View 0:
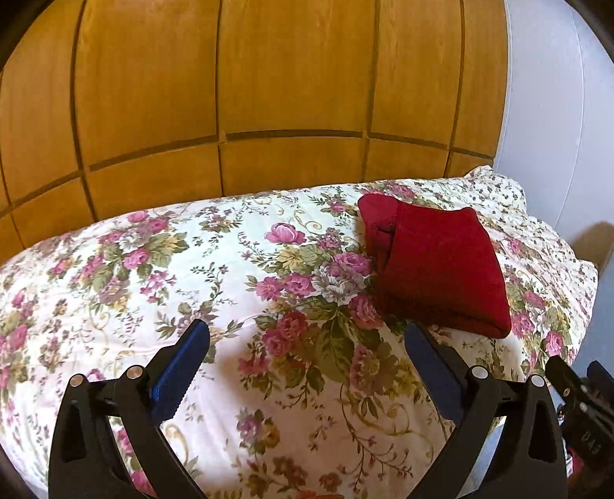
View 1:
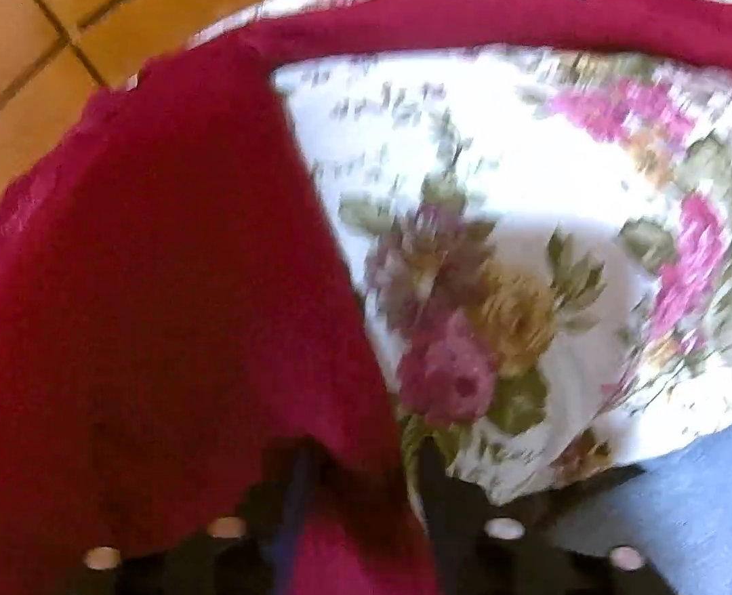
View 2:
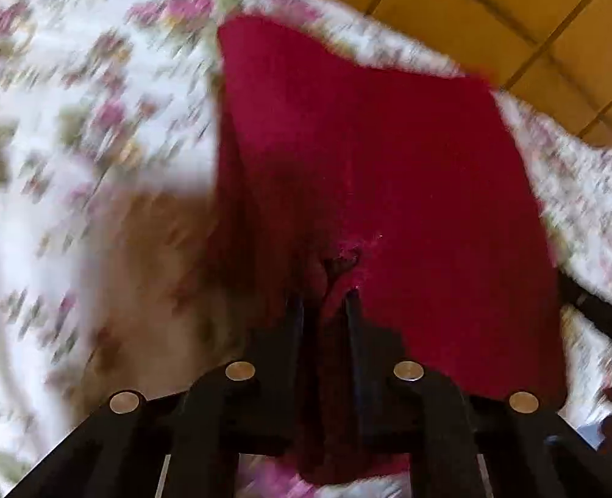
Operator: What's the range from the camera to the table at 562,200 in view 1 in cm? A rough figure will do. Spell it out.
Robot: Fifteen centimetres.
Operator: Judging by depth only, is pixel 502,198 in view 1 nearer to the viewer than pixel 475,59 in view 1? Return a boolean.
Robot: True
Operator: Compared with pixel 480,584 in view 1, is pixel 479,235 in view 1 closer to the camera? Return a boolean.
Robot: False
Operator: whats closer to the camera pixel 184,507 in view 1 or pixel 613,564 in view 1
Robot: Pixel 613,564 in view 1.
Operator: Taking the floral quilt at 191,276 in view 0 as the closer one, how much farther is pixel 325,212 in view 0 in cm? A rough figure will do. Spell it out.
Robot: Fifteen centimetres.
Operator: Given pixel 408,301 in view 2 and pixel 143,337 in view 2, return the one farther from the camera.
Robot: Pixel 408,301 in view 2.
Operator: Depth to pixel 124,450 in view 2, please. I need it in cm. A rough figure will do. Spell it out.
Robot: Six centimetres.
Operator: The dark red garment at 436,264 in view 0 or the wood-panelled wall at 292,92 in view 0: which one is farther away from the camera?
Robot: The wood-panelled wall.
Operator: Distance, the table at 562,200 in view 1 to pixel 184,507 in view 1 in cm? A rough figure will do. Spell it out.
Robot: Nineteen centimetres.
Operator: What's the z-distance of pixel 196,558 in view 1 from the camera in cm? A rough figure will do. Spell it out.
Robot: Six centimetres.
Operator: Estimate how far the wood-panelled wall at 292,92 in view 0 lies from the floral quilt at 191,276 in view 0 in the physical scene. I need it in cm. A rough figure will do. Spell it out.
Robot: Forty-five centimetres.
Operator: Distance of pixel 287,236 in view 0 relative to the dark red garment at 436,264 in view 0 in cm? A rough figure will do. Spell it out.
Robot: Twenty-three centimetres.
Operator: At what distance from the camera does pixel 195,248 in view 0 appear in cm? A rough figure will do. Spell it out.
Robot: Thirty-five centimetres.
